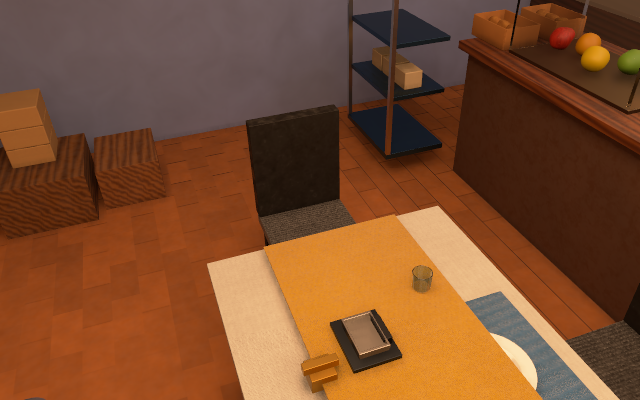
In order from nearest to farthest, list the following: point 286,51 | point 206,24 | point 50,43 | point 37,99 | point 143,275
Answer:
point 143,275
point 37,99
point 50,43
point 206,24
point 286,51

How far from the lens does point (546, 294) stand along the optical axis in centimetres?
285.2

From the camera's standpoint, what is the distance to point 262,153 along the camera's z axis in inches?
99.01

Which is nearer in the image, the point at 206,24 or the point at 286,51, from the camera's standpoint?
the point at 206,24

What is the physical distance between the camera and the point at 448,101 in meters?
4.82

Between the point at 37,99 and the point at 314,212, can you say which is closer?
the point at 314,212

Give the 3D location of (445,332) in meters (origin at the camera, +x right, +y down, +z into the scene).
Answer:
(0.398, 0.420, 1.686)

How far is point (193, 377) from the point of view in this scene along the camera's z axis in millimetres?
2486

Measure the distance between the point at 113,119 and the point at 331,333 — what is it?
3131 millimetres

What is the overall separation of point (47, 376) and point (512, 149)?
2763 millimetres

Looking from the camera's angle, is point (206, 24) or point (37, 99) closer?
point (37, 99)

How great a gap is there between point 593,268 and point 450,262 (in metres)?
1.20

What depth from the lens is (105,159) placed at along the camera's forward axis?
3554 mm

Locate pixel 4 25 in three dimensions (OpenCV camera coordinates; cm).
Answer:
(-210.5, -116.4, 355.0)

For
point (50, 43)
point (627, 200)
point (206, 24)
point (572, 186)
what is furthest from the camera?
point (206, 24)

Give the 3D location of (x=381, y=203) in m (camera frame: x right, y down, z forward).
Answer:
(0.412, 0.023, 3.569)

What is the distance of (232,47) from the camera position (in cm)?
415.8

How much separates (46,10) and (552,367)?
368.6 cm

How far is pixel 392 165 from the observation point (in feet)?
12.98

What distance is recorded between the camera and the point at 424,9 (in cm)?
454.8

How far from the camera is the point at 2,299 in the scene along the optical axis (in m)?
2.94

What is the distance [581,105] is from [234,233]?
207.3 centimetres

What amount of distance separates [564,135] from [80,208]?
2904 mm
